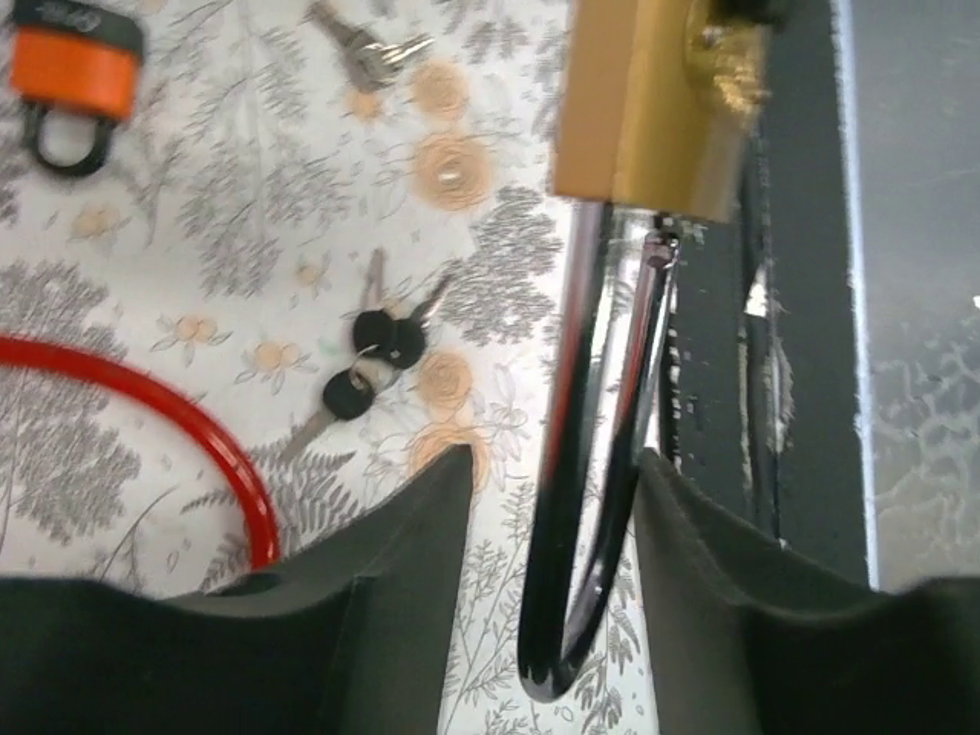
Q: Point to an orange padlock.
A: 71,77
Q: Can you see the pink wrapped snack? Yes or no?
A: No
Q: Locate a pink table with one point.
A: Pink table not visible
